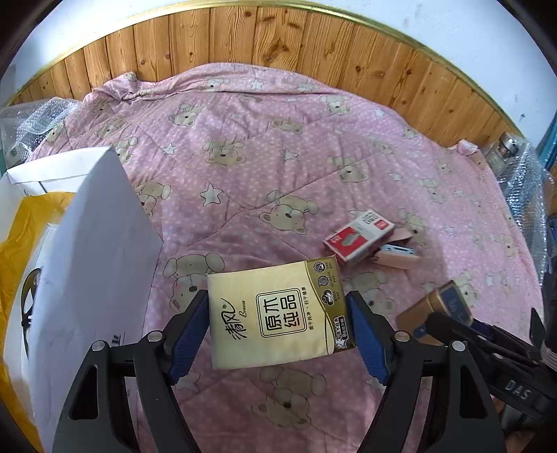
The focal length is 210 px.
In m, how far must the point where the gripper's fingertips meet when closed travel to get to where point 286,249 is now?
0.082

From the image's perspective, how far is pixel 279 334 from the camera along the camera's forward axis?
0.318ft

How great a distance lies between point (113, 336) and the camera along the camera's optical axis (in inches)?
4.04

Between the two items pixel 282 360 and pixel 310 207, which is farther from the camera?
pixel 310 207

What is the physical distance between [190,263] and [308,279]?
0.127m

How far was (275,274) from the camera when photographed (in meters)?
0.111

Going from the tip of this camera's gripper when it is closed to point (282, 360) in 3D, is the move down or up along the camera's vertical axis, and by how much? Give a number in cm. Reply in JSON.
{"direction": "down", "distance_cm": 2.6}

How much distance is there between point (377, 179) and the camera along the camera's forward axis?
0.289m

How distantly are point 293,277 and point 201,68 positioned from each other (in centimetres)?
45.0

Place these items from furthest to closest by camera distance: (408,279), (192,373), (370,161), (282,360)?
(370,161) → (408,279) → (192,373) → (282,360)

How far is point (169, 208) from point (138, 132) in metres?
0.187

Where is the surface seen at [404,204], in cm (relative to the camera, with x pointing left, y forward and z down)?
(-18.4, 27.2, -4.7)

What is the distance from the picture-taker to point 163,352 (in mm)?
66

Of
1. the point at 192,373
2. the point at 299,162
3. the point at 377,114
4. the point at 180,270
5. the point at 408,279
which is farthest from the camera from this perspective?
the point at 377,114

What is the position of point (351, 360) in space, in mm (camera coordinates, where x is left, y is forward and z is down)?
(-65, 160, 110)

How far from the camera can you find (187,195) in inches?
9.00

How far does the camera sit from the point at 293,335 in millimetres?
97

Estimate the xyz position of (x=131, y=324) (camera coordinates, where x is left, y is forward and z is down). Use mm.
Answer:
(117, 131, 70)

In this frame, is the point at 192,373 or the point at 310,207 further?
the point at 310,207

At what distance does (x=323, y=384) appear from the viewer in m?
0.147

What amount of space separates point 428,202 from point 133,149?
47.7 cm

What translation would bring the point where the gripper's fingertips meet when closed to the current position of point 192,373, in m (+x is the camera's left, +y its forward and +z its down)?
(0.070, 0.008, 0.077)

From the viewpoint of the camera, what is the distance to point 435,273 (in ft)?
0.718

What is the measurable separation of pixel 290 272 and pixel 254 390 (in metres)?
0.112

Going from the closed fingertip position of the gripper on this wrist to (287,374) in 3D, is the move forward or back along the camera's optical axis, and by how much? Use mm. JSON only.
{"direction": "forward", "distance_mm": 19}

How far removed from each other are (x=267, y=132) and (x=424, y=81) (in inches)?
15.53

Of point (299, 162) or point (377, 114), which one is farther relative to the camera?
point (377, 114)
